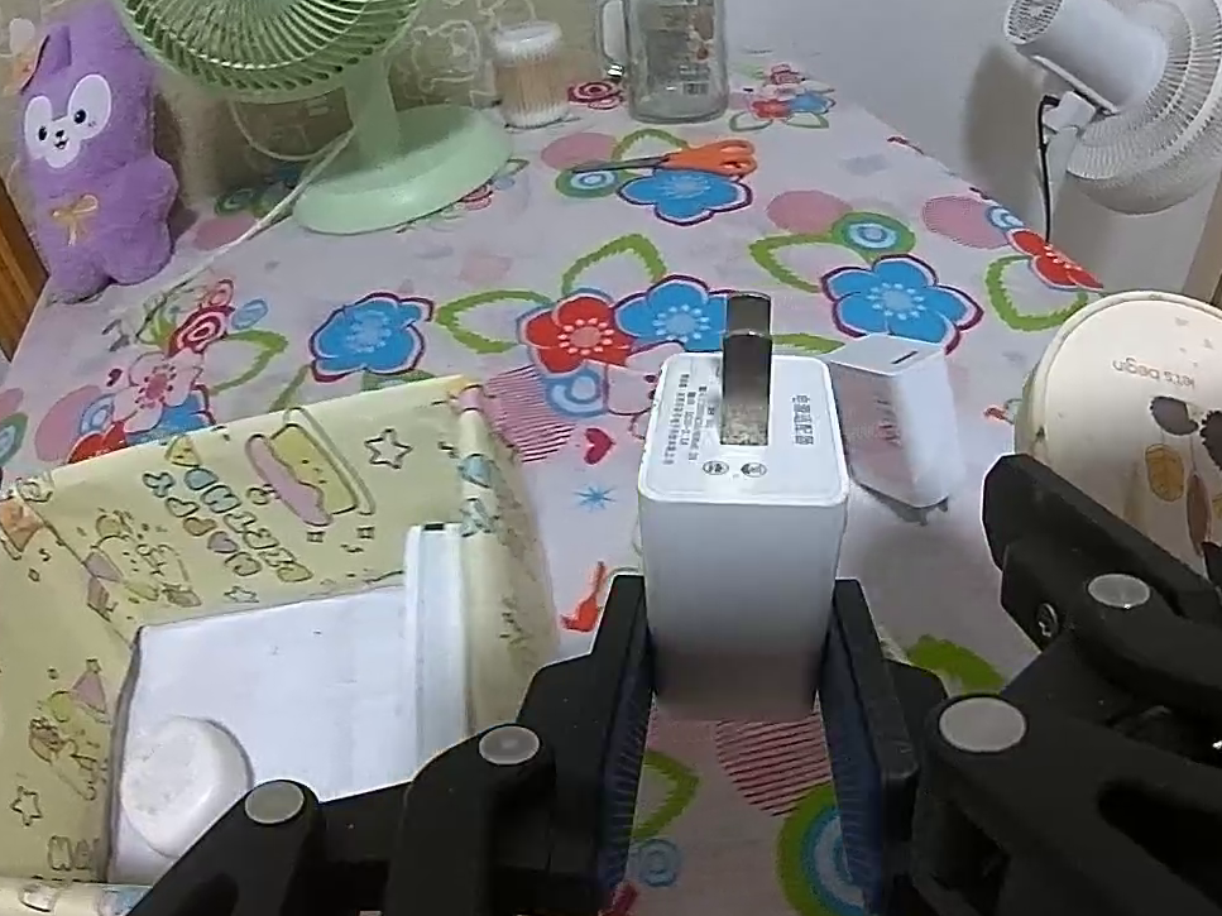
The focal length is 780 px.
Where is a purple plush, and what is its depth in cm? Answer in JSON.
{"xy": [104, 196], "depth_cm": 41.7}
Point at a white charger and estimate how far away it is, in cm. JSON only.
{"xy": [743, 487], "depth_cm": 8.9}
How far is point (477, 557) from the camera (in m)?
0.179
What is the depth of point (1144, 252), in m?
1.217
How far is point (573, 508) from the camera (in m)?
0.311
